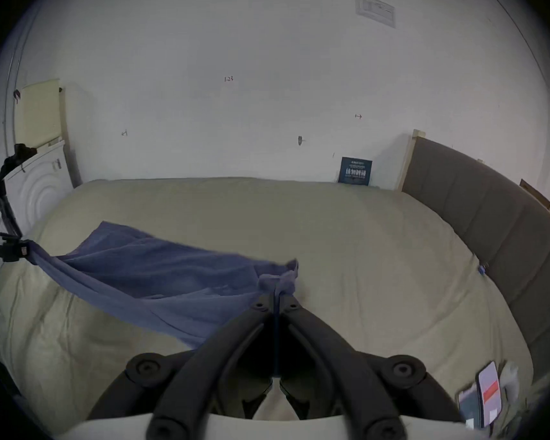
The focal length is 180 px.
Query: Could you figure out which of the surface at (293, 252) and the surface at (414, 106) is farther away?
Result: surface at (414, 106)
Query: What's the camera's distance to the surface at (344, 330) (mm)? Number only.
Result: 268
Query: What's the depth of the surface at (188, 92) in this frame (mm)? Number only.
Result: 653
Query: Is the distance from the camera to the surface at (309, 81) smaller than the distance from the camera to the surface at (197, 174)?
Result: Yes
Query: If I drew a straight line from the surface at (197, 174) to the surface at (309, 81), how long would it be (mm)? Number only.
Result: 707
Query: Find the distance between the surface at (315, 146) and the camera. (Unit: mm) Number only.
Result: 810
